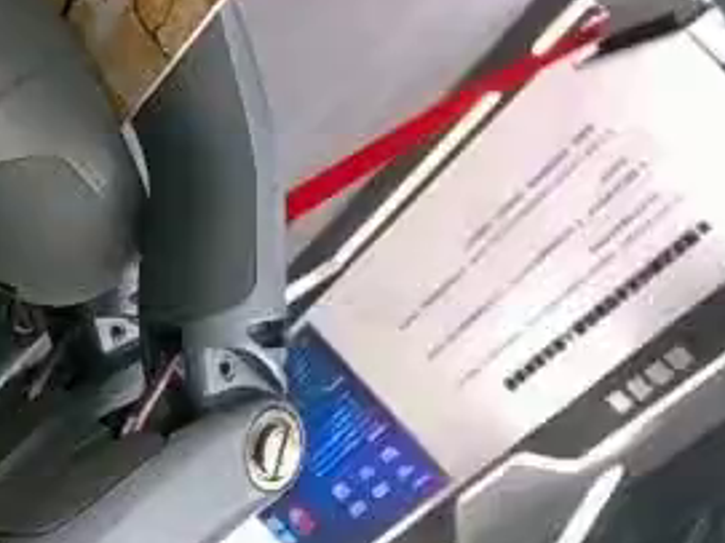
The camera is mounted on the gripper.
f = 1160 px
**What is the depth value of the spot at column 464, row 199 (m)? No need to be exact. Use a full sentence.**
The distance between the lens and the spot at column 464, row 199 is 6.5m.

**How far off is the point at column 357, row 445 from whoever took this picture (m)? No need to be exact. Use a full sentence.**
The point at column 357, row 445 lies at roughly 6.7m from the camera.

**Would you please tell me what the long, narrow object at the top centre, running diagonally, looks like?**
A red strip or strap

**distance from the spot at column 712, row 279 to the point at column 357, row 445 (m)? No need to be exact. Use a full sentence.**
The actual distance between the spot at column 712, row 279 and the point at column 357, row 445 is close to 2.1m.

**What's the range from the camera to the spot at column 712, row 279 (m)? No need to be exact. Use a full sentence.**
By my estimate, the spot at column 712, row 279 is 6.3m from the camera.

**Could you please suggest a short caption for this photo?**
Gripper beside a printed sheet

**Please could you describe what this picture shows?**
A blurry close-up shows grey gripper parts on the left, with a white sheet of printed text, a blue printed area and a red strip beside them.

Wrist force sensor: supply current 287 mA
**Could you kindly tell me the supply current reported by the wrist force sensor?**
287 mA

